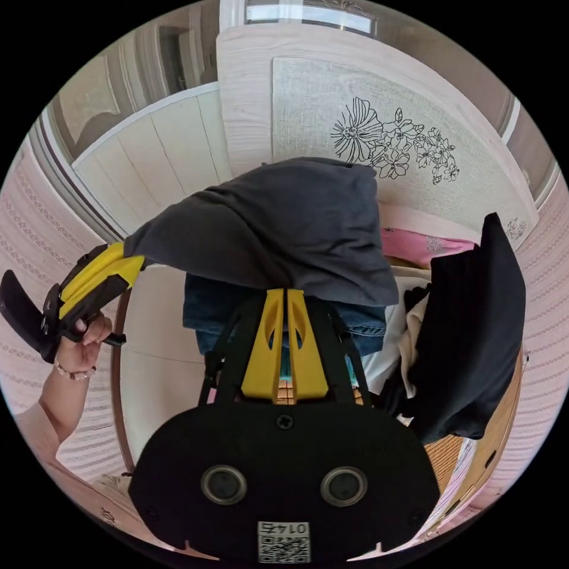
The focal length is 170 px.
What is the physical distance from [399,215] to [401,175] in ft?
0.414

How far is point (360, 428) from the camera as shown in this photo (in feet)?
0.125

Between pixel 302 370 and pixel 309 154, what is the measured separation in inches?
15.58

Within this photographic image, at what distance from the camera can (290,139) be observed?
10.74 inches

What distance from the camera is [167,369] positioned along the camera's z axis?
2.422 ft

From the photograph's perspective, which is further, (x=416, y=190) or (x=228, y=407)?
(x=416, y=190)

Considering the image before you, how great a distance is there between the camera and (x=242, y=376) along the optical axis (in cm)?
6.2

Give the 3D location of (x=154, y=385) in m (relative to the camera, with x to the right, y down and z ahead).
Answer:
(-0.759, 0.579, 0.685)

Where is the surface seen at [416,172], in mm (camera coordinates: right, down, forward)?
(318, -274, 273)

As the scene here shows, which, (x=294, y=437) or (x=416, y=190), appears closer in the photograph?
(x=294, y=437)

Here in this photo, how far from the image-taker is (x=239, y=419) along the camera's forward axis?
0.138ft

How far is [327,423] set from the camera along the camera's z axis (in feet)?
0.134

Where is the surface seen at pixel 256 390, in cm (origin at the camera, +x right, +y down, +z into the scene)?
(-1.1, 4.1, 5.7)

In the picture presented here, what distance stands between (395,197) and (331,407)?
19.29 inches

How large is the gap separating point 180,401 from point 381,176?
1.241m

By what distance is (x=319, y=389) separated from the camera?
0.186ft

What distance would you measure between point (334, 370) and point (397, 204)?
0.486 metres

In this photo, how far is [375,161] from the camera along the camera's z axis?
279mm

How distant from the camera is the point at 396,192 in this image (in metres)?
0.333
